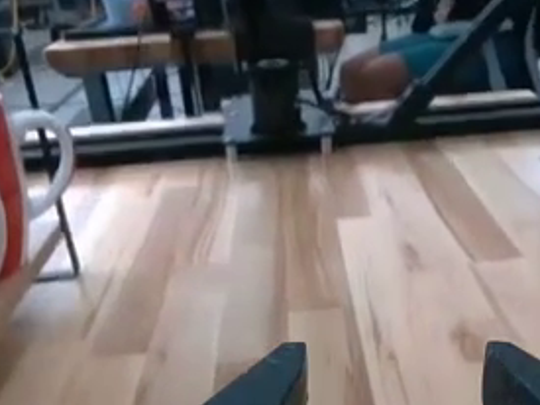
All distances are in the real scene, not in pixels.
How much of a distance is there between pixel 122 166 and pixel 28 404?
42.0 cm

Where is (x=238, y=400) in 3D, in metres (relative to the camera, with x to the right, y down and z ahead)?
(-0.004, 0.025, 0.080)

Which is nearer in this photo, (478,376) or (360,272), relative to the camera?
(478,376)

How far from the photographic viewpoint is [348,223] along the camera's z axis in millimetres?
546

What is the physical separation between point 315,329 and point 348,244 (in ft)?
0.40

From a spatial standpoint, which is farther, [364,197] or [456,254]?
[364,197]

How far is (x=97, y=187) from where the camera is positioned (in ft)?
2.29

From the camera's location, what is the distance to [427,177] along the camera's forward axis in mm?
627

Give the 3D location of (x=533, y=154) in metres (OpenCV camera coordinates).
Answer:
(0.281, -0.052, 0.657)

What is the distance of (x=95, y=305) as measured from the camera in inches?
18.18

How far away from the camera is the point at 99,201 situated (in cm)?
66.0

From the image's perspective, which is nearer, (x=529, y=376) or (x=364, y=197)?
(x=529, y=376)

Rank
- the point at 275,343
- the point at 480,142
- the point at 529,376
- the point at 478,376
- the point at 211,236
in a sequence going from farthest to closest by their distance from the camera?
the point at 480,142, the point at 211,236, the point at 275,343, the point at 478,376, the point at 529,376

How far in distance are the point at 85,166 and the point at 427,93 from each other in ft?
1.31

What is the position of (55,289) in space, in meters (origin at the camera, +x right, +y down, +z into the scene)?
(-0.158, 0.066, 0.492)

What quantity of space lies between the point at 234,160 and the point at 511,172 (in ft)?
1.00

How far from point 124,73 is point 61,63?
0.523 ft

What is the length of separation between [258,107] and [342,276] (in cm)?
32.7

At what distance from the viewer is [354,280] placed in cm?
45.3

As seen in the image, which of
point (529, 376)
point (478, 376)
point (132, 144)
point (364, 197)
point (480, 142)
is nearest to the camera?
point (529, 376)

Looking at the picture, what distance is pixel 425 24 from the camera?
85.82 inches

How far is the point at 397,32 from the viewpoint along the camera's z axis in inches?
88.32

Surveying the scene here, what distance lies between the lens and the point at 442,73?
0.72 m
